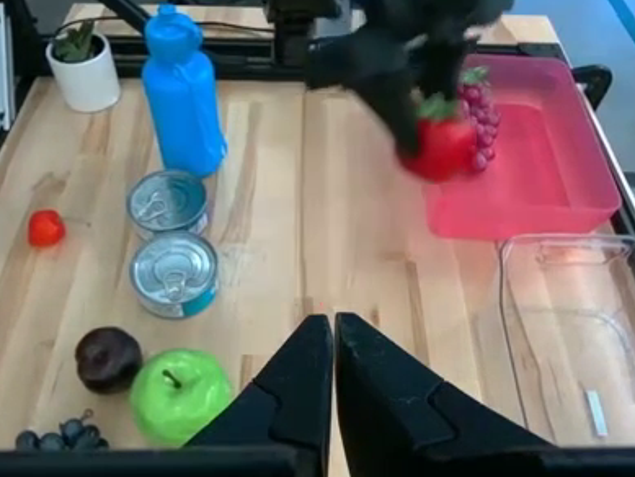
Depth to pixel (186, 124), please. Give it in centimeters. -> Looks like 55.4 centimeters.
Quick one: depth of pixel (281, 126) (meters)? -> Somewhere near 0.688 meters.
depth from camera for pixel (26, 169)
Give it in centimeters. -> Estimated at 62.0 centimeters.
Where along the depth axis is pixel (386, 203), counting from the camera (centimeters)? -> 61.5 centimeters or so.
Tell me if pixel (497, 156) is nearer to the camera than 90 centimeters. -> Yes
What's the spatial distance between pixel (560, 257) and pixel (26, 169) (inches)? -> Estimated: 24.4 inches.
